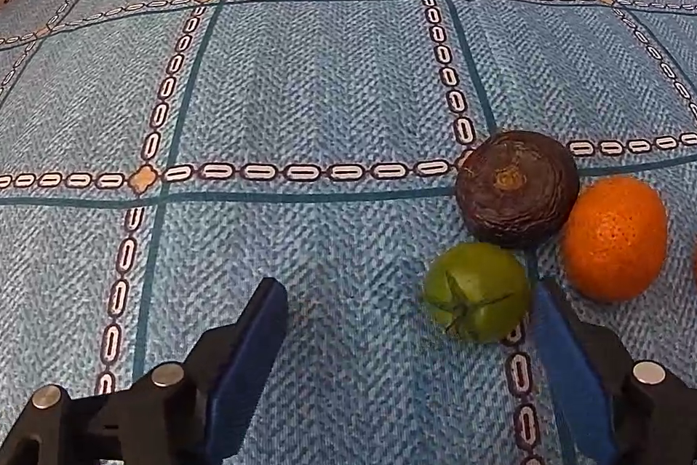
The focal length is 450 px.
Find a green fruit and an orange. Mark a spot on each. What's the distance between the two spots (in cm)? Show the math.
Green fruit: at (476, 291), depth ≈ 11.3 cm
Orange: at (618, 225), depth ≈ 11.7 cm
Difference across the image ≈ 4.5 cm
Depth difference = 11.7 - 11.3 = 0.4 cm
Distance = sqrt(difference across the image^2 + depth difference^2) = sqrt(4.5^2 + 0.4^2) = 4.5 cm
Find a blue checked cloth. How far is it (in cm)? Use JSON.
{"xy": [185, 120], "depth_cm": 16.9}
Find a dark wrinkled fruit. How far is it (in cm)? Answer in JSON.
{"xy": [516, 189], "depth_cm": 13.9}
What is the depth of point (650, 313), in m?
0.13
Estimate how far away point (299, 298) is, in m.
0.13
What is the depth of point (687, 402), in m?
0.06
